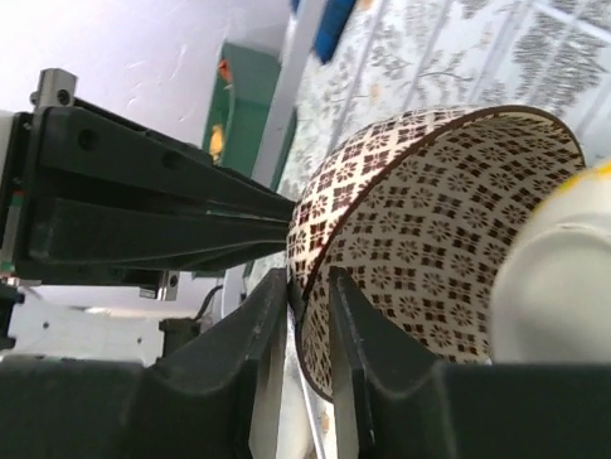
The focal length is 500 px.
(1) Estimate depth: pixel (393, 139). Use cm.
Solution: 13.5 cm
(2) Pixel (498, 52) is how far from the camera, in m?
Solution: 0.264 m
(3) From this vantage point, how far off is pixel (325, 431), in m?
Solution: 0.432 m
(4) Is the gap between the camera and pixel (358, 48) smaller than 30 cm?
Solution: Nope
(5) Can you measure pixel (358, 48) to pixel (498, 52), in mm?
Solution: 207 mm
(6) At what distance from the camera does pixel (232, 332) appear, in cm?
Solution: 9.4 cm
